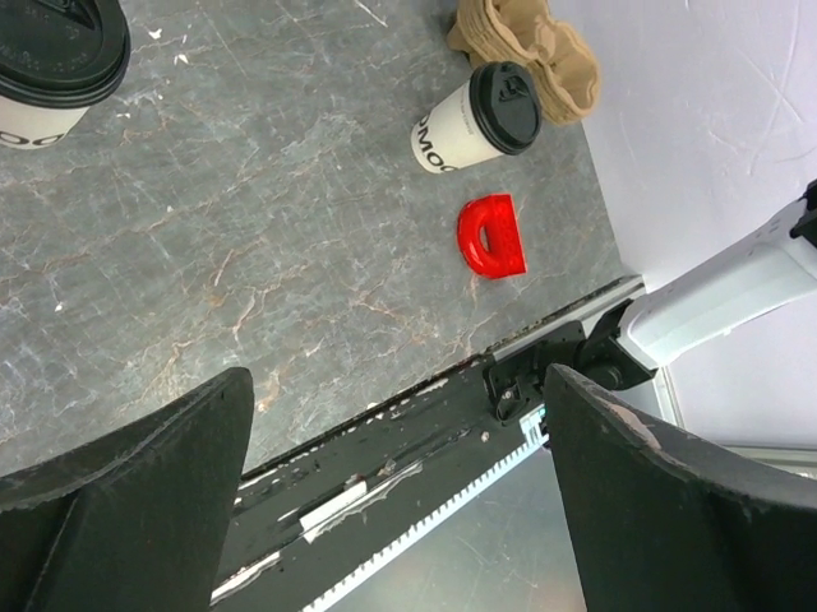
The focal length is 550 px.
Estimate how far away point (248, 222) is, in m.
0.461
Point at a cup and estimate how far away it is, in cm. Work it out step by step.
Position in the image: (483, 126)
Edge pixels: (411, 131), (538, 100)
Apparent size = sqrt((538 - 411)^2 + (131 - 100)^2) = 131 px
Real size: about 13.2 cm
Distance = focal length * real size / apparent size = 550 * 13.2 / 131 = 55.4 cm
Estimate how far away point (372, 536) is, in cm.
49.3
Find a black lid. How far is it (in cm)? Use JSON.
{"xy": [42, 50], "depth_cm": 27.4}
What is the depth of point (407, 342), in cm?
55.4
